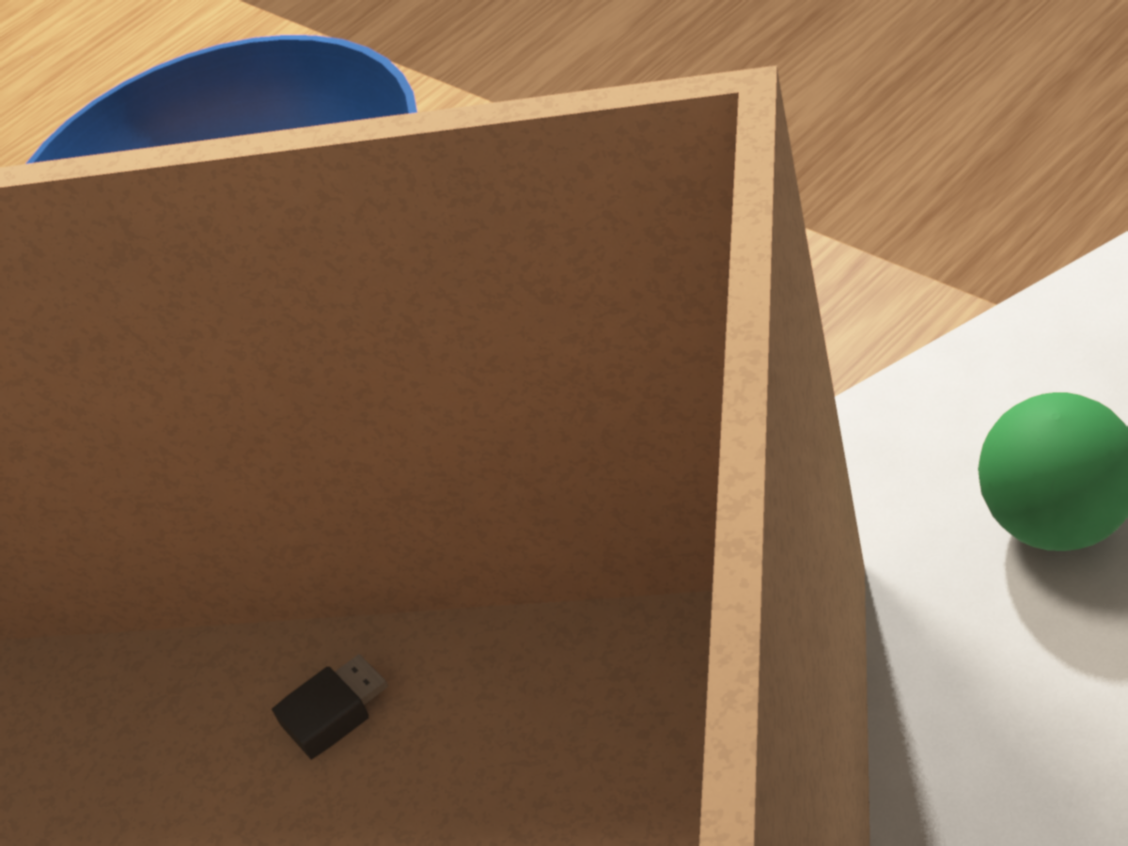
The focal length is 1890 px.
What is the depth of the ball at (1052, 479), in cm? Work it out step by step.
True span ≈ 4.2 cm
Edges: (1052, 392), (1052, 550)
Apparent span = 550 - 392 = 158 px
Depth = focal length * true span / apparent span = 1890 * 4.2 / 158 = 50.2 cm
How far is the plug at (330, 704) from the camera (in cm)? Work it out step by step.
True span ≈ 3.0 cm
Edges: (290, 735), (375, 670)
Apparent span = sqrt((375 - 290)^2 + (735 - 670)^2) = 107 px
Depth = focal length * true span / apparent span = 1890 * 3.0 / 107 = 53.0 cm
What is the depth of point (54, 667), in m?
0.568
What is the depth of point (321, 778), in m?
0.516
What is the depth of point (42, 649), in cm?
57.4
